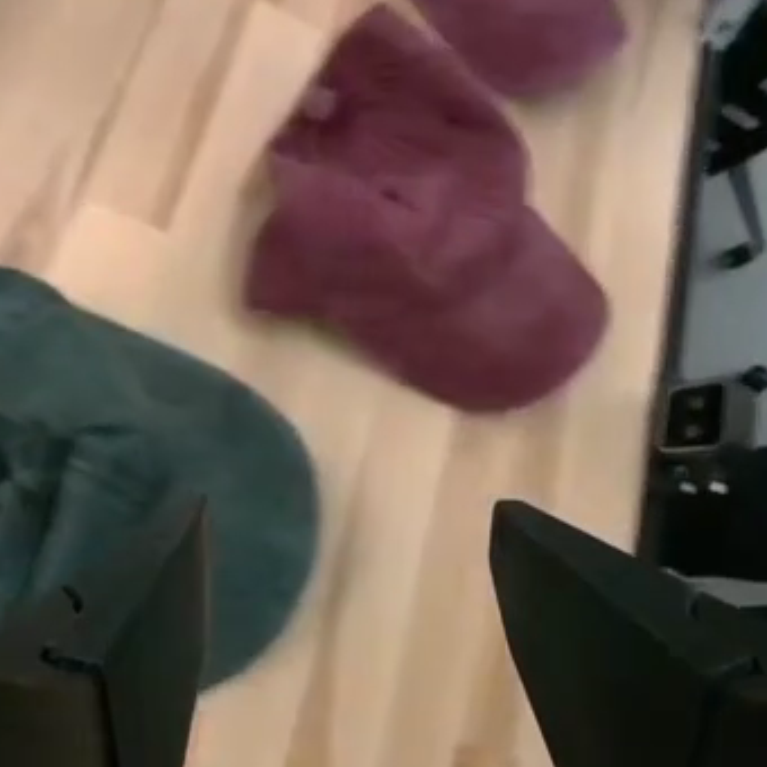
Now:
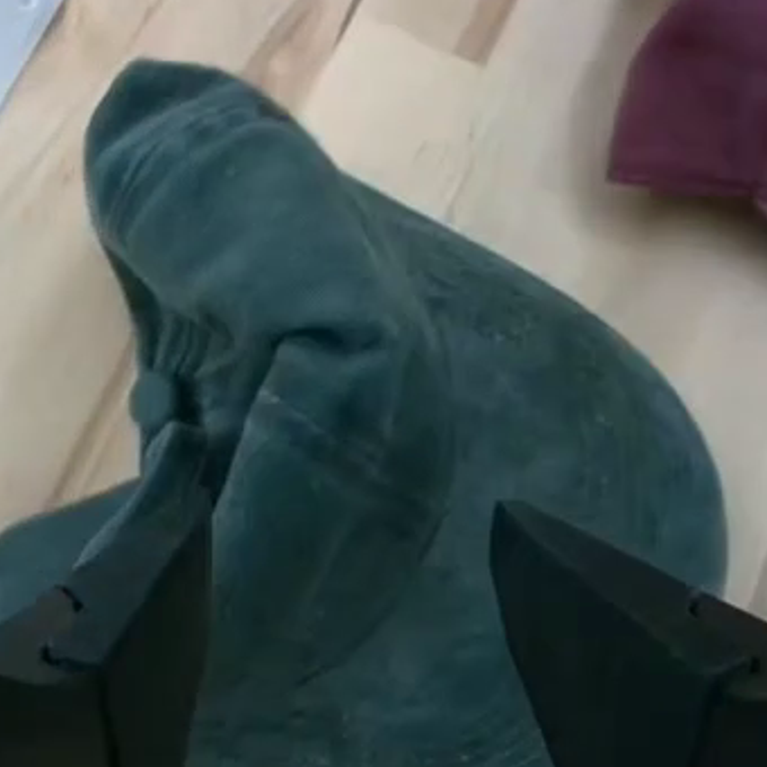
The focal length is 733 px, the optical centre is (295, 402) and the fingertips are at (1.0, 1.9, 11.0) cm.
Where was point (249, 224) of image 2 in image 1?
[54, 371]
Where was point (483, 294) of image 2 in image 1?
[178, 382]
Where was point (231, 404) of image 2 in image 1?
[38, 466]
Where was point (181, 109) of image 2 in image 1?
out of view
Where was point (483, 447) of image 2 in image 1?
[188, 471]
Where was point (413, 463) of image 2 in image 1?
[158, 488]
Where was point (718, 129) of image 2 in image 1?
[299, 283]
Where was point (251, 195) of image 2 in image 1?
[53, 354]
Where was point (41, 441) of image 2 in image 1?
out of view
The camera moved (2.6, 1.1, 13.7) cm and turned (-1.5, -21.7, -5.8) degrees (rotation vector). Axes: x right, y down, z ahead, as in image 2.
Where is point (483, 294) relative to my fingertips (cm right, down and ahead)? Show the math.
Match in image 1: (178, 382)
Lens distortion: small
With the camera's turn undone = (178, 382) rotated by (1.5, 21.7, 5.8) degrees = (463, 365)
Parallax in y = 365 − 294 = 71 px
Pixels from centre = 365 − 402 = -37 px
Depth = (focal length × move down − pixels from centre × move ahead) / parallax = (733 × 1.1 − (-37) × 13.7) / 71 = (806.3 − (-506.9)) / 71 = 1313.2 / 71 = 18.5 cm
Right of the camera = (x − centre x) × depth / focal length = (483 − 295) × 18.5 / 733 = 4.7 cm
Down from the camera = (y − centre y) × depth / focal length = (294 − 402) × 18.5 / 733 = -2.7 cm
Offset = (right, down, depth) − fingertips = (4.7, -2.7, 18.5) − (1.0, 1.9, 11.0) = (3.7, -4.6, 7.5) cm
Would the fingertips close on that exact spot? no
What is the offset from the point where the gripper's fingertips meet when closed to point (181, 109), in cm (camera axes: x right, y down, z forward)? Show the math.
Match in image 1: out of view, so can't triangulate
Estimated depth ≈ 15.4 cm
Right of the camera = (x − centre x) × depth / focal length = (181 − 295) × 15.4 / 733 = -2.4 cm
Down from the camera = (y − centre y) × depth / focal length = (109 − 402) × 15.4 / 733 = -6.2 cm
Offset = (right, down, depth) − fingertips = (-2.4, -6.2, 15.4) − (1.0, 1.9, 11.0) = (-3.4, -8.1, 4.4) cm
Would the fingertips close on that exact spot? no
